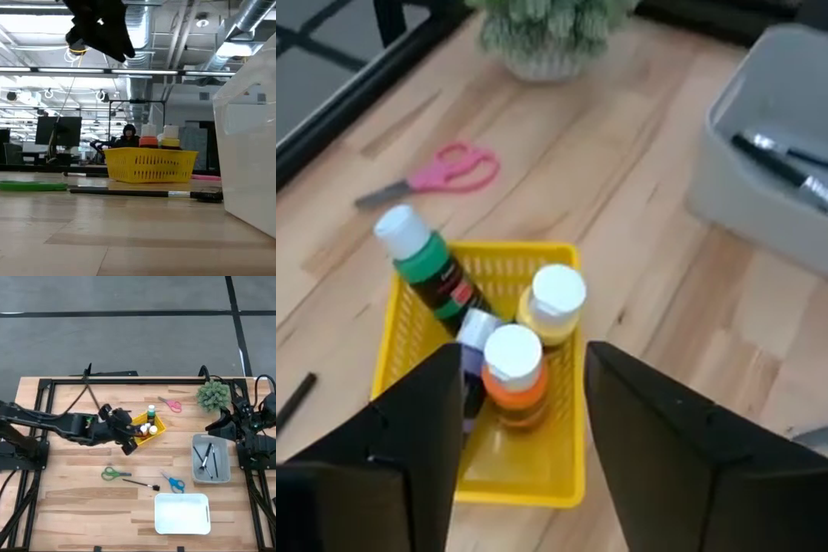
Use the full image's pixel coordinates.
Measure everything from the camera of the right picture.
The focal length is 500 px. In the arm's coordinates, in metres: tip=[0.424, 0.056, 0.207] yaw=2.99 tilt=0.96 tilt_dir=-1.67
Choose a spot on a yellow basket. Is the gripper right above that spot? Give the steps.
Yellow basket: at (407, 330)
Spot straight below the gripper: (534, 505)
Offset right in the image ≈ -0.072 m
Offset up in the image ≈ 0.103 m
Image right, in the arm's axes = (cos(yaw), sin(yaw)) = (cos(2.99), sin(2.99)) = (-0.989, 0.151)
Image up, in the arm's axes = (-sin(yaw), cos(yaw)) = (-0.151, -0.989)
Move = offset right · image right + offset up · image up = -0.072 · (-0.989, 0.151) + 0.103 · (-0.151, -0.989) = (0.056, -0.113) m
Goal = tip + move = (0.424, 0.056) + (0.056, -0.113) = (0.480, -0.057) m
Length of the move = √(0.056² + (-0.113)²) = 0.126 m
Lined up (within 0.02 m)? 0.126 ≥ 0.02, so no
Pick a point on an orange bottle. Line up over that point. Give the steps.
Orange bottle: at (514, 373)
Spot straight below the gripper: (534, 505)
Offset right in the image ≈ -0.006 m
Offset up in the image ≈ 0.047 m
Image right, in the arm's axes = (cos(yaw), sin(yaw)) = (cos(2.99), sin(2.99)) = (-0.989, 0.151)
Image up, in the arm's axes = (-sin(yaw), cos(yaw)) = (-0.151, -0.989)
Move = offset right · image right + offset up · image up = -0.006 · (-0.989, 0.151) + 0.047 · (-0.151, -0.989) = (-0.001, -0.047) m
Goal = tip + move = (0.424, 0.056) + (-0.001, -0.047) = (0.423, 0.009) m
Length of the move = √((-0.001)² + (-0.047)²) = 0.047 m
Lined up already (within 0.02 m)? 0.047 ≥ 0.02, so no
